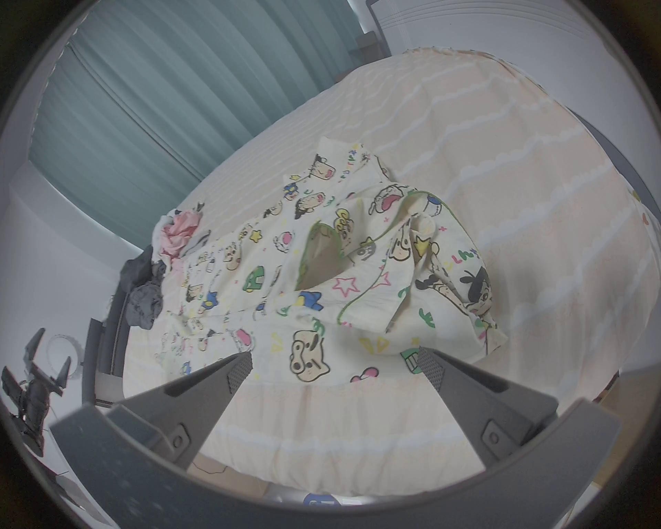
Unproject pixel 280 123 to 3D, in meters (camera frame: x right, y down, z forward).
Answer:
(-0.271, -0.774, 0.802)

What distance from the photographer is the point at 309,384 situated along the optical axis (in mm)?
146

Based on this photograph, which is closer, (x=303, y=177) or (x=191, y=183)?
(x=303, y=177)

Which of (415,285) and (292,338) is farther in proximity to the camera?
(292,338)

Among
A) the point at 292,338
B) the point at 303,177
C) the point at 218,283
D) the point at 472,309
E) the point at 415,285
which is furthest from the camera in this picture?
the point at 303,177

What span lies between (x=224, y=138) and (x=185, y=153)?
37.5 cm

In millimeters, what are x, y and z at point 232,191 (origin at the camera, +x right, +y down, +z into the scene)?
(-350, -264, 566)

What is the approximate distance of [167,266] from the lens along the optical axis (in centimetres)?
54.1

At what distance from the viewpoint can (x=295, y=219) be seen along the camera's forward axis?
0.29 m

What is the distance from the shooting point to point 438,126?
197 millimetres

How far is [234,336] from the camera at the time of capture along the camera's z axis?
0.22 m

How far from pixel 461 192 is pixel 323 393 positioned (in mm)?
261

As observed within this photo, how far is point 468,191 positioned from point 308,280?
213 mm

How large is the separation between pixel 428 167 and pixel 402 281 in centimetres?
17.7

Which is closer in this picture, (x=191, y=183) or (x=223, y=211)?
(x=223, y=211)

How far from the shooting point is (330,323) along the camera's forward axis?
151 mm

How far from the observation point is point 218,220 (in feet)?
1.61

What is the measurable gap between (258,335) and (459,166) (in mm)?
322

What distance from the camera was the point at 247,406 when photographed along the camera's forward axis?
181mm

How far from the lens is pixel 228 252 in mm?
351

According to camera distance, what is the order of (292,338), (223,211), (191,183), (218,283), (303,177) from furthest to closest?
1. (191,183)
2. (223,211)
3. (303,177)
4. (218,283)
5. (292,338)

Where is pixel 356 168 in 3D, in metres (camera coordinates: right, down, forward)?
(0.039, -0.143, 0.244)

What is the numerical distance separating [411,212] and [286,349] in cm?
21.2
